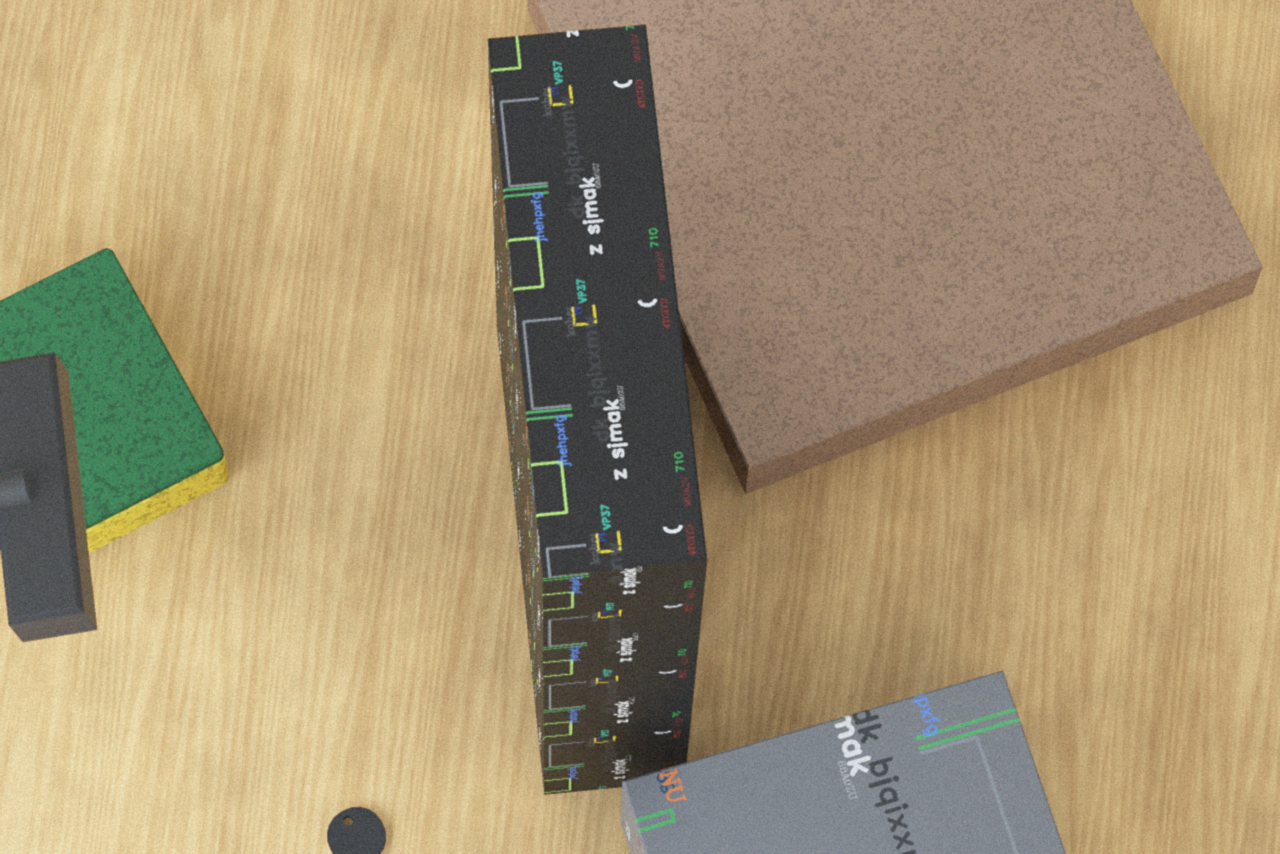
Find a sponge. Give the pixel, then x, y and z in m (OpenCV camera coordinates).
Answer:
[116, 395], at (-0.210, -0.013, 1.902)

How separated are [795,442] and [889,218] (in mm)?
104

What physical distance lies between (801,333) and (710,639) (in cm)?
12.9

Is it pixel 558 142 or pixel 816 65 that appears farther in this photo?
pixel 816 65

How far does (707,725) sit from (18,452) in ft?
1.424

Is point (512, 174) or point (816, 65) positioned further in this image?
point (816, 65)

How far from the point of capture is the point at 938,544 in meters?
1.924

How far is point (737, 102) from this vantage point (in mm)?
1951

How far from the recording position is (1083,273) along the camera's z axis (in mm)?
1929

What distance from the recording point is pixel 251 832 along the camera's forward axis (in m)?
1.880

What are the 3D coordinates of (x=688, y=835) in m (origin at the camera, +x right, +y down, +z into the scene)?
(0.019, 0.156, 1.817)

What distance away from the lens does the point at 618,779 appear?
6.154ft

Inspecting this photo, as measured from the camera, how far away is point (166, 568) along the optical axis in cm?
191.5

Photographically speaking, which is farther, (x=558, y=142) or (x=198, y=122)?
(x=198, y=122)

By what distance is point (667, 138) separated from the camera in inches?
76.57

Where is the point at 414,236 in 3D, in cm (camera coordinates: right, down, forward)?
(-9.3, -7.9, 196.4)

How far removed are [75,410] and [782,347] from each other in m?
0.285

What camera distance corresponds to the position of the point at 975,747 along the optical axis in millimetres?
1831
